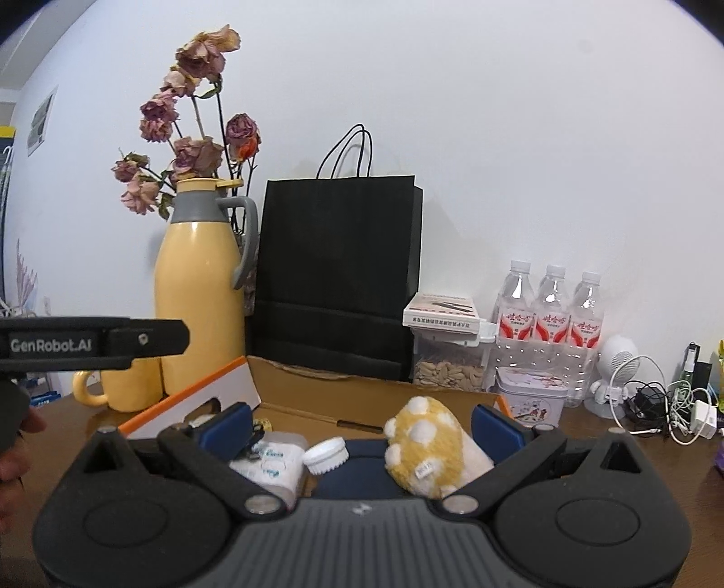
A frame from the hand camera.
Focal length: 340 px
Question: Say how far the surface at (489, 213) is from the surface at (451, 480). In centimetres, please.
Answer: 44.5 centimetres.

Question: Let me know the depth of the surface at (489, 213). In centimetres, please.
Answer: 51.1 centimetres.

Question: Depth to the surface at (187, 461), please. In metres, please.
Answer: 0.068 metres.

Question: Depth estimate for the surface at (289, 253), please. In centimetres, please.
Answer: 51.4 centimetres.

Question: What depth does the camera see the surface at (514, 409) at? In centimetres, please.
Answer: 41.9 centimetres.

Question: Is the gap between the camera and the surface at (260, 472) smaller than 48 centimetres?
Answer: Yes.

